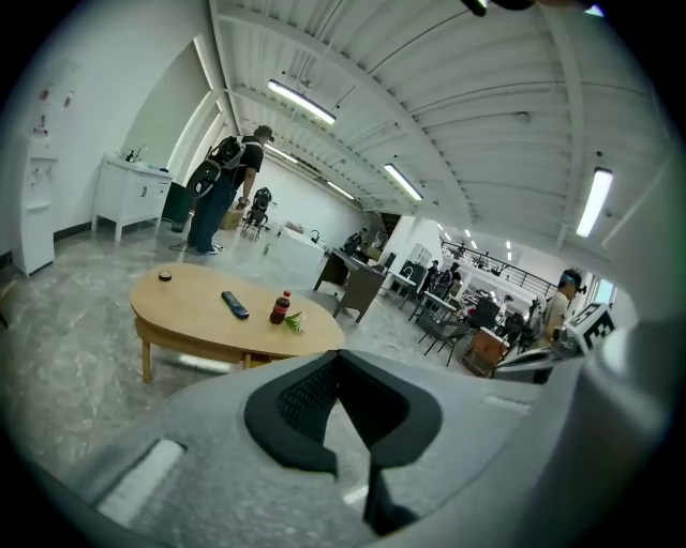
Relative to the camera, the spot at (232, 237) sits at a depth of 303.1 cm.
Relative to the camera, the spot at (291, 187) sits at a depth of 495.3 cm.
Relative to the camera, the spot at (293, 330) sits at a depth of 70.3 cm.
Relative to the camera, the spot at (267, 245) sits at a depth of 307.8 cm.
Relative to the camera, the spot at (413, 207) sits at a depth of 457.2 cm.
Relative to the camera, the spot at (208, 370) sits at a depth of 65.8 cm.
